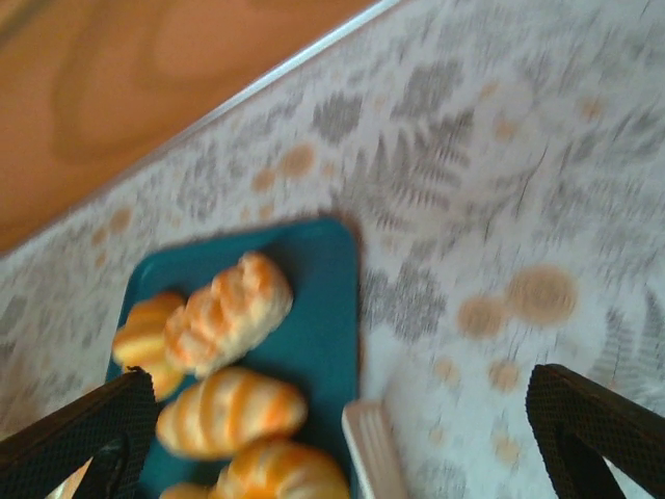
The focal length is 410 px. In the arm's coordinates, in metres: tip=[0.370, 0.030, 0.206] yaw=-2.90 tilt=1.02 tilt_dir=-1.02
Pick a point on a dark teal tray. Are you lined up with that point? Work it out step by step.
Dark teal tray: pixel (310, 352)
Where the gripper would land if lowered straight down: (479, 431)
Gap right in the picture ≈ -0.116 m
Gap up in the picture ≈ 0.060 m
Picture right, in the arm's axes = (cos(yaw), sin(yaw)) = (cos(-2.90), sin(-2.90)) = (-0.971, -0.239)
Picture up, in the arm's axes = (-sin(yaw), cos(yaw)) = (0.239, -0.971)
Move = gap right × picture right + gap up × picture up = -0.116 × (-0.971, -0.239) + 0.060 × (0.239, -0.971) = (0.127, -0.031) m
New position = tip + move = (0.370, 0.030) + (0.127, -0.031) = (0.497, -0.001) m
Length of the move = √(0.127² + (-0.031)²) = 0.131 m
Lined up (within 0.02 m)? 0.131 ≥ 0.02, so no
